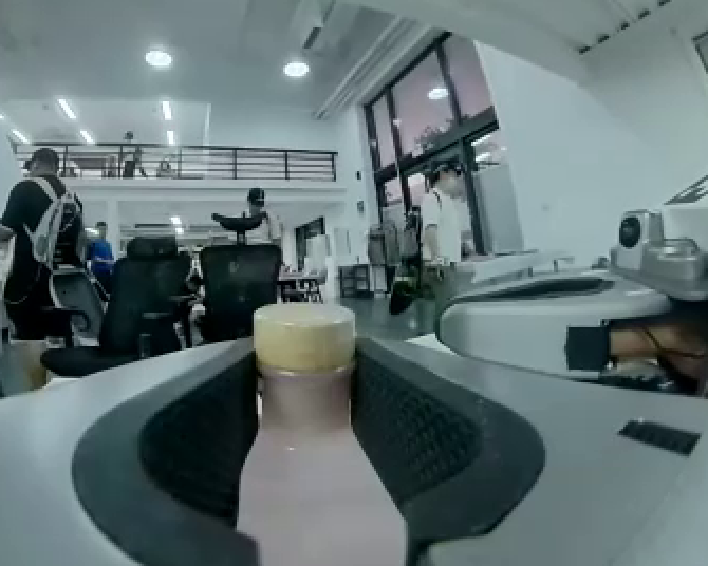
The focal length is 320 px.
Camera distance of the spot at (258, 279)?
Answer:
1.956 m
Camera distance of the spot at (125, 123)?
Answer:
5.813 m
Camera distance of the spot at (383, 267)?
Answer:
6.925 m
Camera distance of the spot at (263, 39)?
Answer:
4.821 m
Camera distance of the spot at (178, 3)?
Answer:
3.509 m
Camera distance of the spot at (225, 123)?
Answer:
6.144 m
